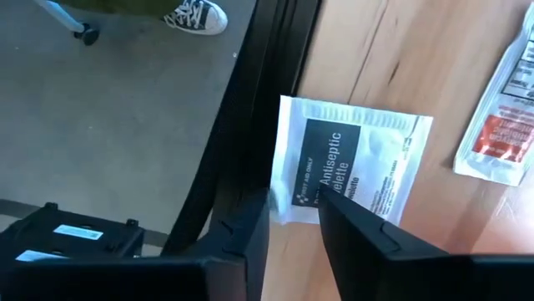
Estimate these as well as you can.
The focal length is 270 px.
The orange label sideways from the fingers: how far? (Unit: m) -> 0.075 metres right
Relative to the gripper's current aim, how far over and up or down is the white packet at [349, 147]? (Unit: m) -> 0.017 metres right, 0.023 metres up
In the robot's wrist image, does the tool tip move up or down to aim at the orange label? -> Up
